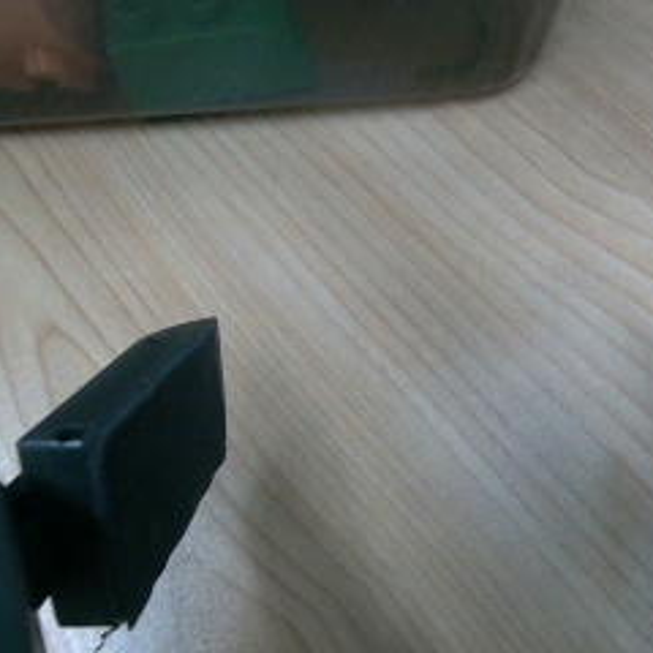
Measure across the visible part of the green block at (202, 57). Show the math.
Physical size: about 4.6 cm
Edge pixels: (110, 57), (308, 57)
Apparent size = 308 - 110 = 198 px
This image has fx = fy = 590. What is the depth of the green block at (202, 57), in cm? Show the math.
Depth = focal length * physical size / apparent size = 590 * 4.6 / 198 = 13.7 cm
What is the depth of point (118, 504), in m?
0.063
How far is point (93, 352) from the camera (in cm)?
12.2
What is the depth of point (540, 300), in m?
0.131
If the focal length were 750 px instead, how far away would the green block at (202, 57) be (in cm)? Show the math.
Depth = focal length * physical size / apparent size = 750 * 4.6 / 198 = 17.4 cm
